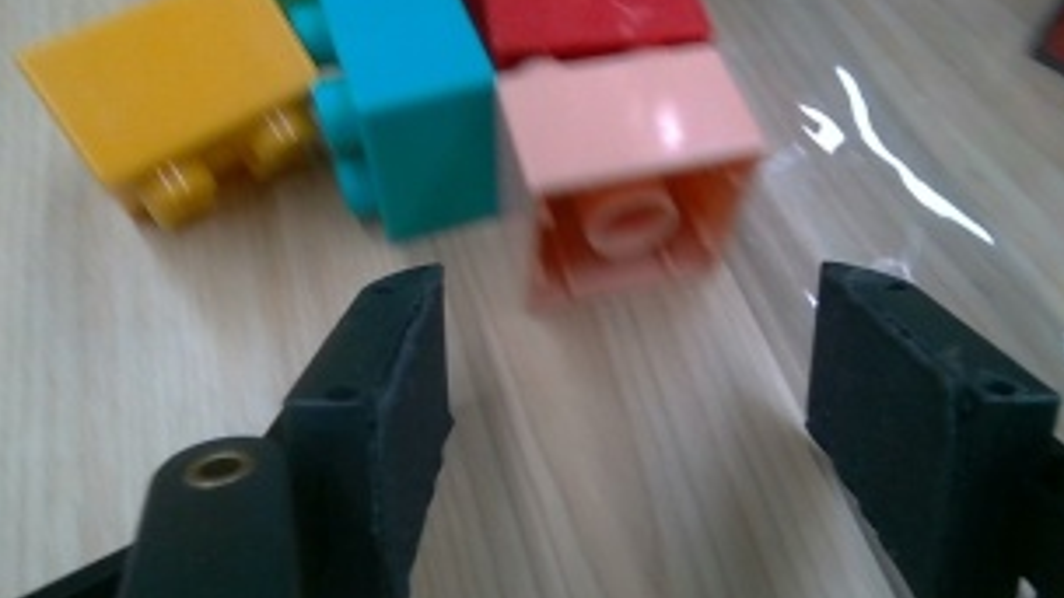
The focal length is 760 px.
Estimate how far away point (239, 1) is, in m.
0.101
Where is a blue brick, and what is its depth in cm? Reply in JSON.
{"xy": [404, 106], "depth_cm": 9.8}
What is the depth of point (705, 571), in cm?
10.0
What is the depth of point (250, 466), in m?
0.063
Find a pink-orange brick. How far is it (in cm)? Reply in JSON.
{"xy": [631, 127], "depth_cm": 9.7}
